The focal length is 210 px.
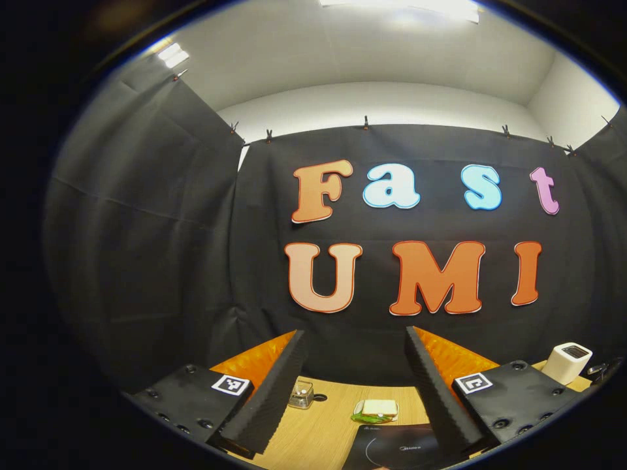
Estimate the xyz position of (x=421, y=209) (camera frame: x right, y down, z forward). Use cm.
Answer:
(37.8, -10.6, 66.2)

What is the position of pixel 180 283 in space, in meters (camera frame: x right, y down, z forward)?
(-0.491, 0.192, 0.628)

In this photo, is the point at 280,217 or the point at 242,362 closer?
the point at 242,362

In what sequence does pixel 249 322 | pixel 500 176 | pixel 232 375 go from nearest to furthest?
1. pixel 232 375
2. pixel 500 176
3. pixel 249 322

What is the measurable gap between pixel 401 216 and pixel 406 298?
33.1cm

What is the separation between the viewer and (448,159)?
64.9 cm

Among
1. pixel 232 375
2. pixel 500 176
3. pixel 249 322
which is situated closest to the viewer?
pixel 232 375

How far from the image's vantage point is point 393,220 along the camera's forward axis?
695 millimetres

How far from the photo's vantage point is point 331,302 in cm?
73.6

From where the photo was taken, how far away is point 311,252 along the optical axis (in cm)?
78.6

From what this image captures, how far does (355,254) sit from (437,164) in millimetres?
511

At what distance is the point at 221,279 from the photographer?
2.737 feet

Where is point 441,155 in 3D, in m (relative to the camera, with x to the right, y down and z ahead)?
(0.497, -0.369, 0.663)

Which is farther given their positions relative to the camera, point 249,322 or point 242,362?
point 249,322

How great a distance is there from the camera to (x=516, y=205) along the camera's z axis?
1.667 ft

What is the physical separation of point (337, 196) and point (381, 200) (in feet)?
0.549

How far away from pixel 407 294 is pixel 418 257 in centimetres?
14.9

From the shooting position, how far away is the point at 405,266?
25.52 inches

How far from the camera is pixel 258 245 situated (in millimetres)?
879

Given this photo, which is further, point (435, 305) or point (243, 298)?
point (243, 298)

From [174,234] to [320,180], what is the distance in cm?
61.6

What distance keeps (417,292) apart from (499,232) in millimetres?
406

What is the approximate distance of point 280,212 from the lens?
0.867 meters
